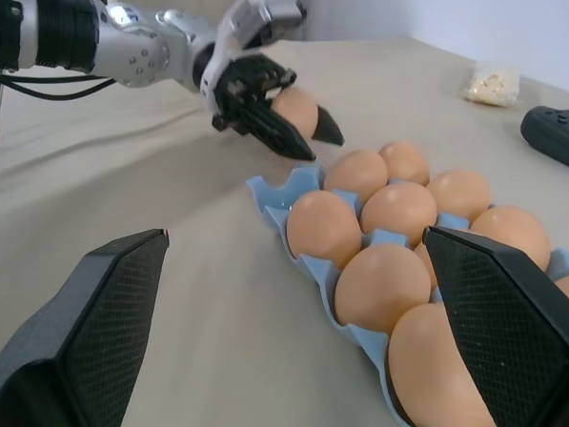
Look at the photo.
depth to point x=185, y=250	9.5 inches
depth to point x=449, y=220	9.0 inches
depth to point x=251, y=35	11.3 inches
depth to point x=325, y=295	7.0 inches
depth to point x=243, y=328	7.8 inches
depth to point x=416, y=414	5.4 inches
